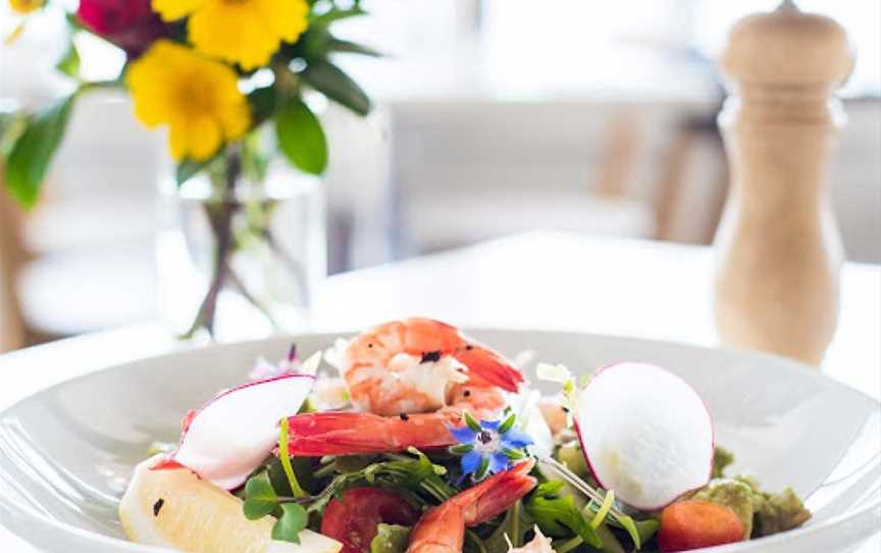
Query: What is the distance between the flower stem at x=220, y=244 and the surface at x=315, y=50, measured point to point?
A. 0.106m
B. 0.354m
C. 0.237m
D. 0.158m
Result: A. 0.106m
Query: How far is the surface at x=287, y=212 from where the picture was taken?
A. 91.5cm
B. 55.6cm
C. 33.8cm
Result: A. 91.5cm
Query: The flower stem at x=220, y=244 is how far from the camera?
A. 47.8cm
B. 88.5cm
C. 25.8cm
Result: B. 88.5cm
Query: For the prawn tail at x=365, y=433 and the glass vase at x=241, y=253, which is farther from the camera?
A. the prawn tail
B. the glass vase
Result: B. the glass vase
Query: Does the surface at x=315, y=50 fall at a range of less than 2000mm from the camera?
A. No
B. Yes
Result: B. Yes
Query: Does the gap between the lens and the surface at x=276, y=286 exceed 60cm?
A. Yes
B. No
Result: A. Yes
